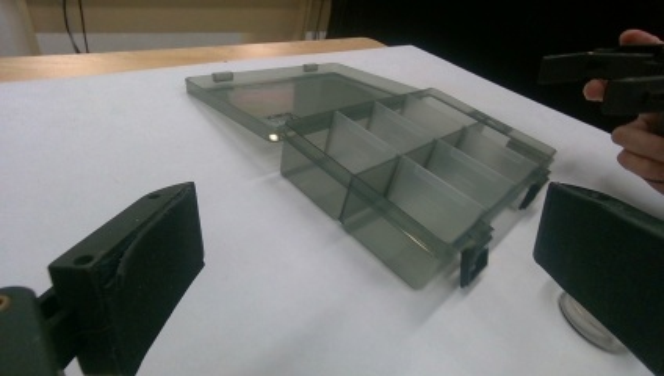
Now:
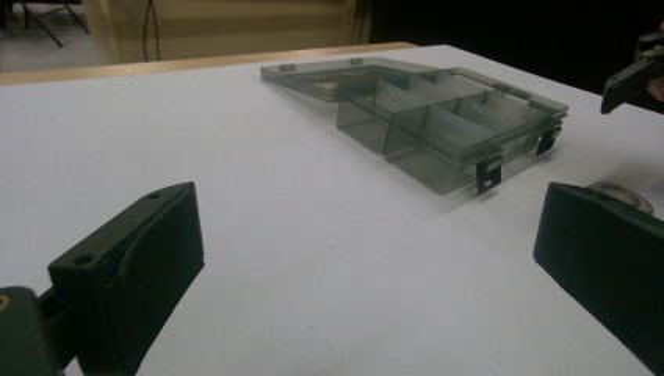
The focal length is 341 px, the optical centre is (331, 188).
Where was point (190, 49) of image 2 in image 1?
[124, 22]
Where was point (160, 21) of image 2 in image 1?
out of view
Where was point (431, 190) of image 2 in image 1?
[401, 279]
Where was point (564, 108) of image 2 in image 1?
[552, 153]
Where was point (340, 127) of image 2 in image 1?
[285, 174]
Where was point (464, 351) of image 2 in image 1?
out of view
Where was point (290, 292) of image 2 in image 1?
out of view
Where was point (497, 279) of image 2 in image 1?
out of view
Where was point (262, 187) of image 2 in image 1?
hidden
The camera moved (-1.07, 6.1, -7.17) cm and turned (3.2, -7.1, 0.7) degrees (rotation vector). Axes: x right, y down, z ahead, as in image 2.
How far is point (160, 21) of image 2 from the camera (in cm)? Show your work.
Same point in image 1: out of view, so can't triangulate
Depth ~ 135.3 cm
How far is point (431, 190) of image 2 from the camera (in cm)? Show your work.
Same point in image 1: (401, 279)
Lens distortion: small
Without the rotation = (401, 279) rotated by (-3.2, 7.1, -0.7) degrees = (449, 302)
Parallax in y = 302 - 190 = 112 px
Pixels from centre = 302 - 188 = 114 px
Depth = (focal length * move down - pixels from centre * move ahead) / parallax = (341 * 6.1 - 114 * (-7.17)) / 112 = (2080.1 - (-817.38)) / 112 = 2897.48 / 112 = 25.9 cm
